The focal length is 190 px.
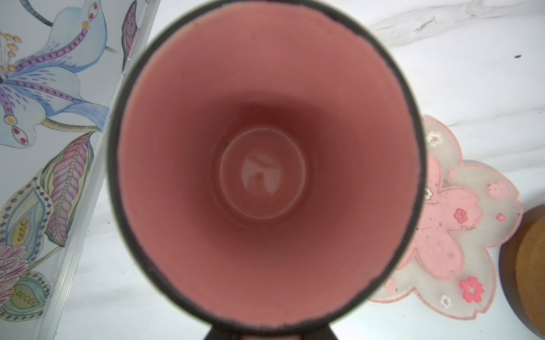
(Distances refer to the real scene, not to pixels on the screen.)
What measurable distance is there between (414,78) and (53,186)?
0.39m

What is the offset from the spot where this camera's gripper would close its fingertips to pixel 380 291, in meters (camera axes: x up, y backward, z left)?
(-0.049, -0.068, -0.095)

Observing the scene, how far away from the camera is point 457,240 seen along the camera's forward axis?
0.531 feet

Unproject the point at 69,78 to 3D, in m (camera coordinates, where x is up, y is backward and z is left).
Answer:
(0.086, -0.202, 0.212)

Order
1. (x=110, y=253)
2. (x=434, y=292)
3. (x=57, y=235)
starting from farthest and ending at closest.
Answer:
1. (x=57, y=235)
2. (x=110, y=253)
3. (x=434, y=292)

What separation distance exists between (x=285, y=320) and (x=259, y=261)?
29mm

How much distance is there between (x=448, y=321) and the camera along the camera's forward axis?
15.8cm

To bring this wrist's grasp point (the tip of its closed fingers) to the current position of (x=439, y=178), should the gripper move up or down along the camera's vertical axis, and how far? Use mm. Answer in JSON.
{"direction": "up", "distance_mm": 40}

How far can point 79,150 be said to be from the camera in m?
0.23

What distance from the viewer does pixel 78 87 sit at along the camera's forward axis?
0.694 ft

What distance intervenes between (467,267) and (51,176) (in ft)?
1.35

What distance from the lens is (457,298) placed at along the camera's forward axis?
0.16 m

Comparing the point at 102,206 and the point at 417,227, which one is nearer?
the point at 417,227

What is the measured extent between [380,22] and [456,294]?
0.24 meters

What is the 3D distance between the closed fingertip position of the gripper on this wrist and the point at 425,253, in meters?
0.15

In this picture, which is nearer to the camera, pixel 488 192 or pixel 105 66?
pixel 488 192

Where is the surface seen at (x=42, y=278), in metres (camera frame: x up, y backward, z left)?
(-0.125, -0.225, 0.267)

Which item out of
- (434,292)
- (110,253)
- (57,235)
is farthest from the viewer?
(57,235)

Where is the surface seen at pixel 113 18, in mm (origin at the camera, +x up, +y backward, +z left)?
(164, -227, 186)

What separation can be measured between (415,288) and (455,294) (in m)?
0.03

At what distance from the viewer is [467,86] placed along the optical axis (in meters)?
0.17

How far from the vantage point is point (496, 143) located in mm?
168

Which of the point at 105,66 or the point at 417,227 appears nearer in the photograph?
the point at 417,227

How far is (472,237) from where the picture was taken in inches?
6.33

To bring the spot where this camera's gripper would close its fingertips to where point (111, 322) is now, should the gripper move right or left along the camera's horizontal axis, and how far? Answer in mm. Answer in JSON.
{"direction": "left", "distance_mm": 146}

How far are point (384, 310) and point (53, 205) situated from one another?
35.5cm

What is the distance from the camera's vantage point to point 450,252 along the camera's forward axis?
16.1 centimetres
